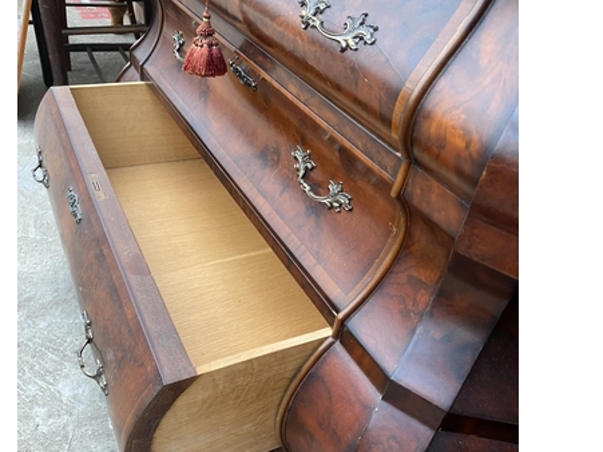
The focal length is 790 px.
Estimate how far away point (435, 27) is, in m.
0.790
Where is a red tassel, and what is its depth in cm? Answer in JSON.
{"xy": [205, 52], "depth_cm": 105.2}
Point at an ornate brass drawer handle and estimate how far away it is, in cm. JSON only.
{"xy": [95, 349], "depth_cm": 104.3}
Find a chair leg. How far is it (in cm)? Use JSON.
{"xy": [51, 26], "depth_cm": 198.5}
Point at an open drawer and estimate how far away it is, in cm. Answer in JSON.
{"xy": [167, 288], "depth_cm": 120.1}
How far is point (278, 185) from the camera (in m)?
1.099
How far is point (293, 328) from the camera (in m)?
1.145
